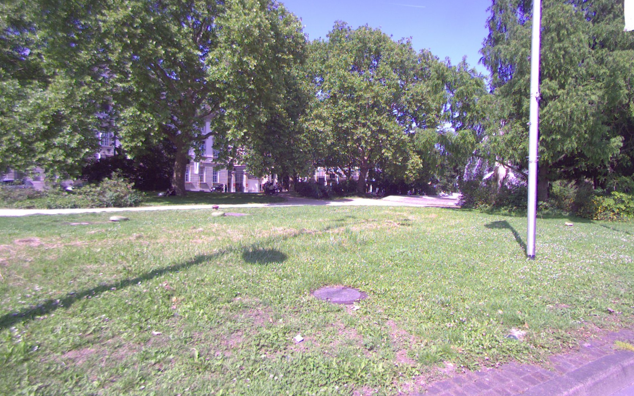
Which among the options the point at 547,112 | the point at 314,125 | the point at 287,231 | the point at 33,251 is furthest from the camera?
the point at 314,125

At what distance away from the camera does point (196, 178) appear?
217 ft

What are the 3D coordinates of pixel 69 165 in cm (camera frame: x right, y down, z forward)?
(-1328, -167, 1916)

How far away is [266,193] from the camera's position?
31409mm

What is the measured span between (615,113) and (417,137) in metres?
10.5

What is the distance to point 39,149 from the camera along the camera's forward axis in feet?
61.0

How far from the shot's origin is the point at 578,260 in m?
6.45

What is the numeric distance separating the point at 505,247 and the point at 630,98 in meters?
12.7

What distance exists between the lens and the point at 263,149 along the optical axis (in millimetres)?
24953

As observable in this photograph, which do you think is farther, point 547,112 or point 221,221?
point 547,112

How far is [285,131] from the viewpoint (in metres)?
27.9

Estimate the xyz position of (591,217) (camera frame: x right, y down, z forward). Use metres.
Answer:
(12.63, 0.86, 16.07)

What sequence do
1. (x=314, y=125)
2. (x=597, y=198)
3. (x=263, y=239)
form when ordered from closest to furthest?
(x=263, y=239) → (x=597, y=198) → (x=314, y=125)

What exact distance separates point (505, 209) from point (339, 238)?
15973 mm

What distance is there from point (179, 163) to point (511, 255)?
90.2 ft

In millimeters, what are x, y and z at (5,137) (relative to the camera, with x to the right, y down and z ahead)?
(-15768, -2951, 18099)

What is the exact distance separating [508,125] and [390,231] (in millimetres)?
12420

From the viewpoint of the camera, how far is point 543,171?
19.5 metres

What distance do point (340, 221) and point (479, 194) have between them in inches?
598

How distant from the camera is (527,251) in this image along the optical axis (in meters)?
6.80

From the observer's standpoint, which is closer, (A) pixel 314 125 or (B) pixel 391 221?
(B) pixel 391 221

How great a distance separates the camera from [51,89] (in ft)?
67.1

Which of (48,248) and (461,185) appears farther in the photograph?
(461,185)
